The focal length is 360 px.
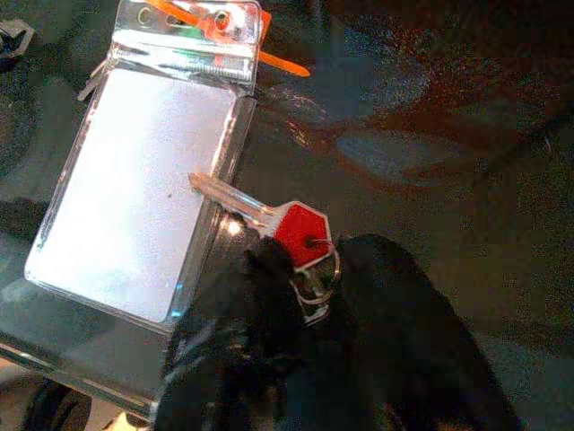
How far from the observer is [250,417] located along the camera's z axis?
60 mm

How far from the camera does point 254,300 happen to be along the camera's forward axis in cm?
7.2

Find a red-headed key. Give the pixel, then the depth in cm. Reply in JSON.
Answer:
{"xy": [300, 232], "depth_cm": 9.7}

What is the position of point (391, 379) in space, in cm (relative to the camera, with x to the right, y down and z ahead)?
(1.8, 2.8, 6.1)

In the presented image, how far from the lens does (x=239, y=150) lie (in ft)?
0.38

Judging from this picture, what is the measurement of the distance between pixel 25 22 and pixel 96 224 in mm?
150

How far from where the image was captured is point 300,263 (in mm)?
95

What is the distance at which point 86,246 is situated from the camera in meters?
0.11

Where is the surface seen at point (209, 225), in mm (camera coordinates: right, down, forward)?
(-23, 4, 109)

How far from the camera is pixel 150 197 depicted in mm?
110

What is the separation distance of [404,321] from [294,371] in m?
0.03

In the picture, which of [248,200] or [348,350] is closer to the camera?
[348,350]

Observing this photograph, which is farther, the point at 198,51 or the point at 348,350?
the point at 198,51

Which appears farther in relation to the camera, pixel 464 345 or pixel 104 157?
pixel 104 157

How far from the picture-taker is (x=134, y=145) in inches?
4.48

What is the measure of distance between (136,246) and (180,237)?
1.4 cm

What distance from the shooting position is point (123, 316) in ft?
0.34
